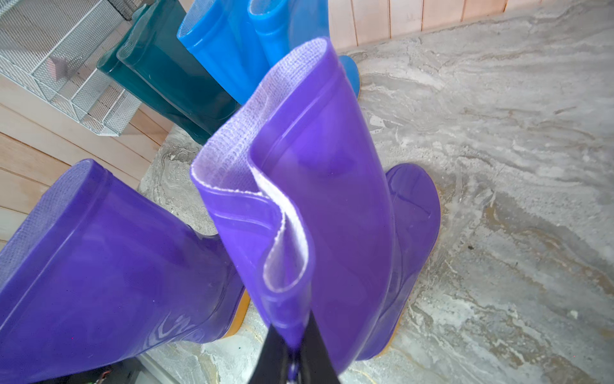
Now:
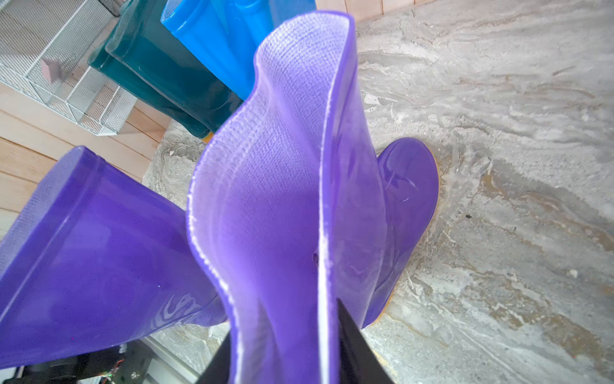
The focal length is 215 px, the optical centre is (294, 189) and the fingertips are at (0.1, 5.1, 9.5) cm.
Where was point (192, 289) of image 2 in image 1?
[189, 306]
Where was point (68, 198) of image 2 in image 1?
[75, 211]
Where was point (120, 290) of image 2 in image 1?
[118, 307]
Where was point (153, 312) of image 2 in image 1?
[148, 331]
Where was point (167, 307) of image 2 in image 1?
[162, 326]
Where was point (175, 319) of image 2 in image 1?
[169, 337]
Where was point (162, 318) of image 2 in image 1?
[156, 337]
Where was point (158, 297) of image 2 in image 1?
[154, 315]
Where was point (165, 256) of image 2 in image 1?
[164, 271]
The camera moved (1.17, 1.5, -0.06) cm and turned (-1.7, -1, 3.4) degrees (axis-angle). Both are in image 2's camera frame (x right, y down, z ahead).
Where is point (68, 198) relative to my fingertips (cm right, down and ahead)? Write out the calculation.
In image 1: (75, 211)
Lens distortion: small
Without the rotation = (75, 211) rotated by (1.7, 1, -3.4) degrees = (85, 217)
Parallax in y = 217 - 198 = 19 px
Pixels from centre = 217 - 189 = 28 px
Depth = (focal length · move down - pixels from centre · move ahead) / parallax = (215 · 1.5 - 28 · (-0.06)) / 19 = (322.5 - (-1.68)) / 19 = 324.18 / 19 = 17.1 cm
Right of the camera = (x - centre x) · depth / focal length = (68 - 294) · 17.1 / 215 = -18.0 cm
Down from the camera = (y - centre y) · depth / focal length = (198 - 189) · 17.1 / 215 = 0.7 cm
Offset = (right, down, depth) - fingertips = (-18.0, 0.7, 17.1) - (0.1, 5.1, 9.5) = (-18.1, -4.4, 7.6) cm
Would the fingertips close on that exact spot? no
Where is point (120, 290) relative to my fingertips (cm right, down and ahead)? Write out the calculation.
In image 1: (118, 307)
Lens distortion: small
Without the rotation = (118, 307) rotated by (1.7, 1, -3.4) degrees = (134, 307)
Parallax in y = 307 - 290 = 17 px
Pixels from centre = 307 - 189 = 118 px
Depth = (focal length · move down - pixels from centre · move ahead) / parallax = (215 · 1.5 - 118 · (-0.06)) / 17 = (322.5 - (-7.08)) / 17 = 329.58 / 17 = 19.4 cm
Right of the camera ≈ -15.7 cm
Down from the camera ≈ 8.5 cm
Offset = (right, down, depth) - fingertips = (-15.7, 8.5, 19.4) - (0.1, 5.1, 9.5) = (-15.8, 3.4, 9.9) cm
Would the fingertips close on that exact spot? no
